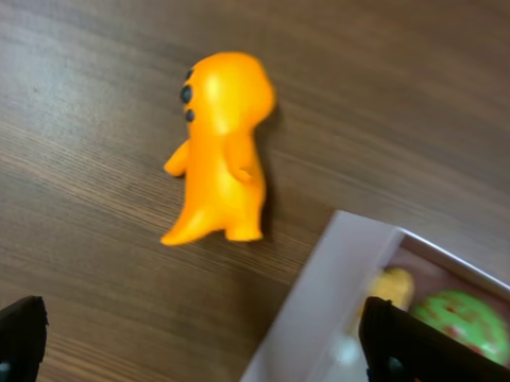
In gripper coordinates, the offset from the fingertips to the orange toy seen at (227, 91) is 16 millimetres right, 30 millimetres up and 173 millimetres forward.
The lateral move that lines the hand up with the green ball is 196 millimetres right.
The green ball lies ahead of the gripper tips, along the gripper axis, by 125 millimetres.
